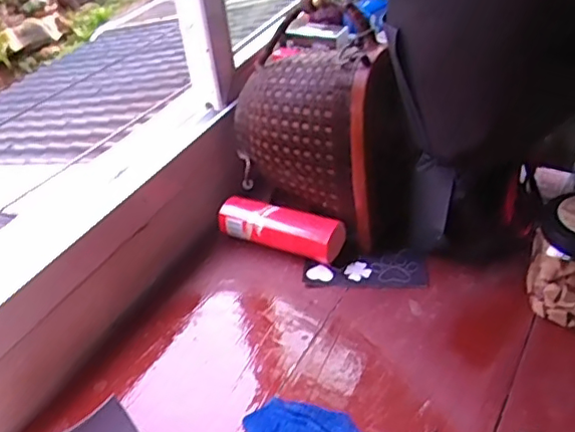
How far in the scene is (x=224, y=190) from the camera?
0.780m

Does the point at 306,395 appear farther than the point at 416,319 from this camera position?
No

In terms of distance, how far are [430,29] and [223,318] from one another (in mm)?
373

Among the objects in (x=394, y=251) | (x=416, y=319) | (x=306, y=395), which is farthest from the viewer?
(x=394, y=251)

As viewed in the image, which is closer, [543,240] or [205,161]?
[543,240]

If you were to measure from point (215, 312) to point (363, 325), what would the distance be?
6.62 inches

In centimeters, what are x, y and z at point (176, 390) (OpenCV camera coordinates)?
(-11.2, 17.5, 60.6)

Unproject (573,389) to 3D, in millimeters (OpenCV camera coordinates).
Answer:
(273, 166, 579)

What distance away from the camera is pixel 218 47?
2.549 feet

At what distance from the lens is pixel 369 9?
0.876 meters

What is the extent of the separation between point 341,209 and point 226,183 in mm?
158

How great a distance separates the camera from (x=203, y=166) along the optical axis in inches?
30.38

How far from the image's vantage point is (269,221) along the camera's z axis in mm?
746

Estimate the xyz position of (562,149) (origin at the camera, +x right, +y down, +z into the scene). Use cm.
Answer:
(41.5, -10.1, 91.4)

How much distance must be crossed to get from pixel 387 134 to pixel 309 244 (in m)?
0.178

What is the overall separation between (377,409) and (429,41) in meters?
0.354

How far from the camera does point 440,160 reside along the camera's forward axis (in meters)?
0.647

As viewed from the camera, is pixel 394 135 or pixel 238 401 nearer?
pixel 238 401

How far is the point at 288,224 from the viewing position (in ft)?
2.444

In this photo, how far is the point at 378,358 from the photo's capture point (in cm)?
61.2

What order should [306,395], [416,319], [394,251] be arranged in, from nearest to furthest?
[306,395] < [416,319] < [394,251]

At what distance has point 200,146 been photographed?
2.533 feet

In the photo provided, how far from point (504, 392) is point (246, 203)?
0.375m
